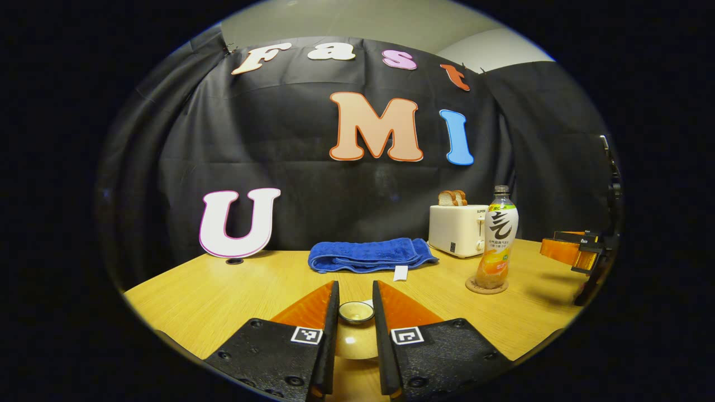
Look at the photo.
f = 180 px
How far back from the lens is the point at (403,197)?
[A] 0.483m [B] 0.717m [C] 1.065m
B
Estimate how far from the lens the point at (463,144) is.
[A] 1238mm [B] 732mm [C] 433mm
B
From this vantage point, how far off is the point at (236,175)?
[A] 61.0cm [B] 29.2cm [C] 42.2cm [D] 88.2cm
A
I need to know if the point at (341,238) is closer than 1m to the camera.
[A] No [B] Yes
B
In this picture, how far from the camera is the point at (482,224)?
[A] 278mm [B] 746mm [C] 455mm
C
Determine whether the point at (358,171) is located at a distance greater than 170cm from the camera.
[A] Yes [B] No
B
